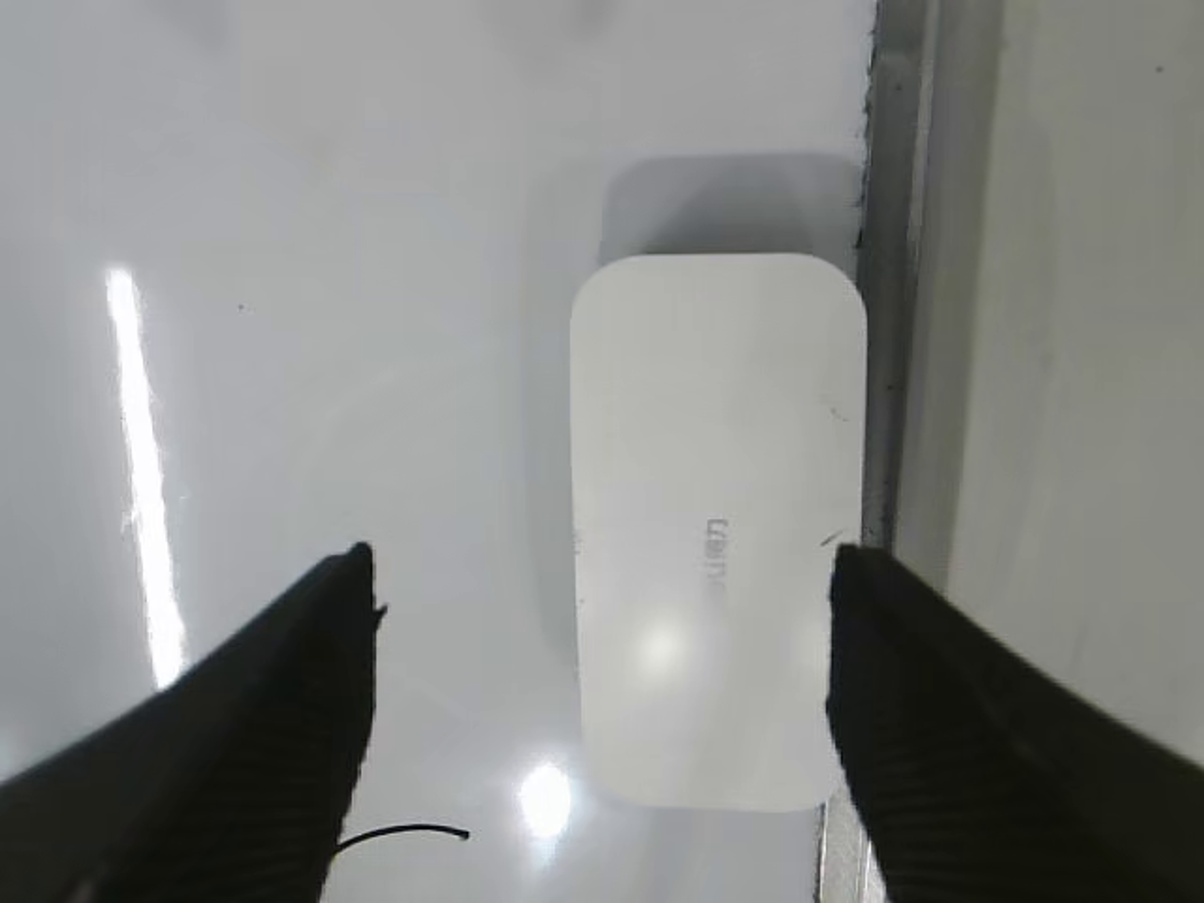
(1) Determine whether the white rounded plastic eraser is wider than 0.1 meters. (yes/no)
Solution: No.
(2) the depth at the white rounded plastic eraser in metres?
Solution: Roughly 0.187 meters.
